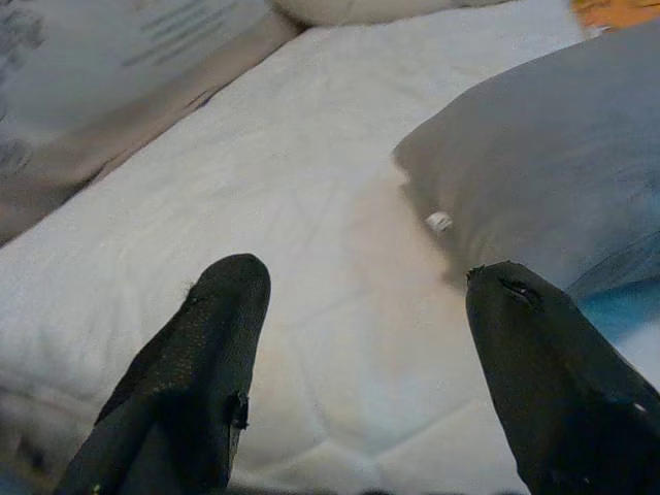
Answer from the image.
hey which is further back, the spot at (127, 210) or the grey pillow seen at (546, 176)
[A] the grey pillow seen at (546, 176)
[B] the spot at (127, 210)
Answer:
B
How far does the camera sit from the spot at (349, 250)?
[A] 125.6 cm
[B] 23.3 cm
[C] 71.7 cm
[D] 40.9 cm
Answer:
D
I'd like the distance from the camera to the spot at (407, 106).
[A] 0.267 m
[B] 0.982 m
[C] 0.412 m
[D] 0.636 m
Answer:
D
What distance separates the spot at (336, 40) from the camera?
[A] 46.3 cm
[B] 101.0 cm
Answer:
B
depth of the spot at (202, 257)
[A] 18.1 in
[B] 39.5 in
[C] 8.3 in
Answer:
A
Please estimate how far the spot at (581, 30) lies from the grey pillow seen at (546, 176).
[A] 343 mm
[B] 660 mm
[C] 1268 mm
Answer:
B
